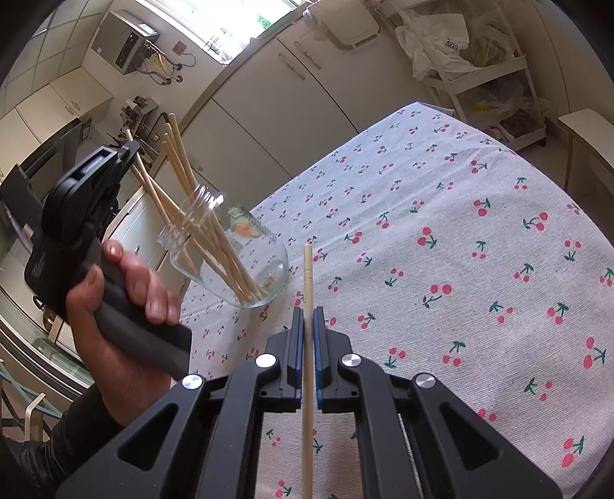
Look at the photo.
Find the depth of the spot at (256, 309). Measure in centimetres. About 23.4 centimetres from the camera.
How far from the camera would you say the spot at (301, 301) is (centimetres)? That's 19.7 centimetres.
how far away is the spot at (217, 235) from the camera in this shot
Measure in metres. It's roughly 0.183 metres from the lens.
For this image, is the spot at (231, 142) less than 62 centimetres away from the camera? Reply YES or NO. NO
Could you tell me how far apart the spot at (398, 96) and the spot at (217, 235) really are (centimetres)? Close to 86.3 centimetres.
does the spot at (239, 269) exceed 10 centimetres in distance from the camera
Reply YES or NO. YES
